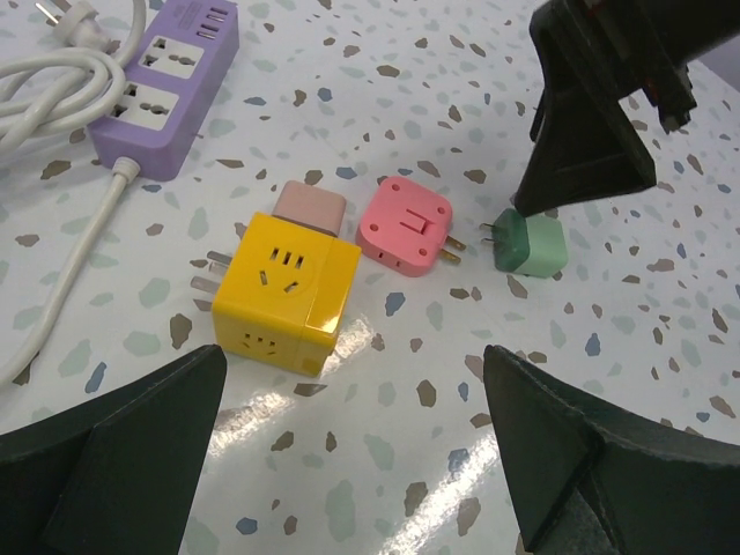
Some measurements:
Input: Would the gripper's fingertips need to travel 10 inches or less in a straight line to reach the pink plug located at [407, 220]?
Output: yes
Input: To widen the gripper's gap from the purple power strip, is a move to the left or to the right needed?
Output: right
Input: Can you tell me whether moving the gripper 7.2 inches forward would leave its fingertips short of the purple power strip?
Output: yes
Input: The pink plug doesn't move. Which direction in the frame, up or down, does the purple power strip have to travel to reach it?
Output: down
